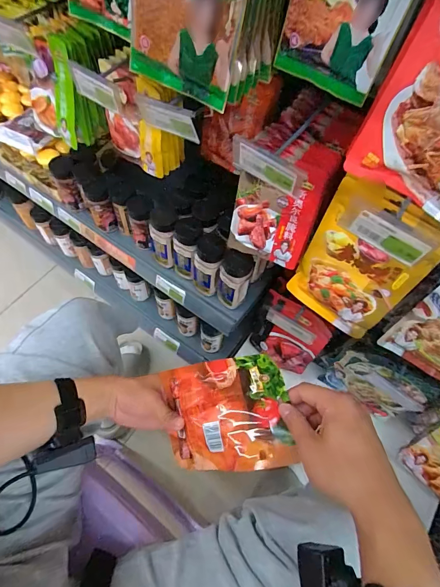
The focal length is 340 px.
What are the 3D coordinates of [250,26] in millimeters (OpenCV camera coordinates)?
(34, -295, 374)

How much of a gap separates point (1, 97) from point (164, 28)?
0.695 metres

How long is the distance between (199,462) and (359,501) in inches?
7.98

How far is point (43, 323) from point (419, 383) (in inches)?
26.64

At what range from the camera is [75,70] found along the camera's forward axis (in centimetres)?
49.5

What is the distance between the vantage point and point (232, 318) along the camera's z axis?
729 mm

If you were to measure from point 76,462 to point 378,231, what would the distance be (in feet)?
1.500

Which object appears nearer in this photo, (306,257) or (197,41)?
(197,41)

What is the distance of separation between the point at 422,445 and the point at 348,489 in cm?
54.9

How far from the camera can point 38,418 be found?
1.303ft

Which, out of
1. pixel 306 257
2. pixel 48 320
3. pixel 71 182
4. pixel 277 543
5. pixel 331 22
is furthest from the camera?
pixel 71 182

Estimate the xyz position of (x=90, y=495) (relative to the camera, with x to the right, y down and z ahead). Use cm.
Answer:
(-20.0, 31.2, 52.2)

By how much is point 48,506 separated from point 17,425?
0.416 ft

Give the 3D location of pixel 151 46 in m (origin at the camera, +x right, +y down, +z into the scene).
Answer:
(-0.084, -0.303, 0.416)

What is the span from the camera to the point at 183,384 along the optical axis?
42.1cm

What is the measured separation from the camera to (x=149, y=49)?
41.9 cm

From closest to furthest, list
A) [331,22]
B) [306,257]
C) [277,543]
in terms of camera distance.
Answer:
[331,22] < [277,543] < [306,257]

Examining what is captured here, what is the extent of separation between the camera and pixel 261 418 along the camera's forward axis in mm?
377

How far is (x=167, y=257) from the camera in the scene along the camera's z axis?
0.749 metres

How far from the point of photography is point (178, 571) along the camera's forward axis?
1.293ft

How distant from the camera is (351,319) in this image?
1.829ft

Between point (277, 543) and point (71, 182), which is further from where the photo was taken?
point (71, 182)

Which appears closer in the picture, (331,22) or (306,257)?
(331,22)
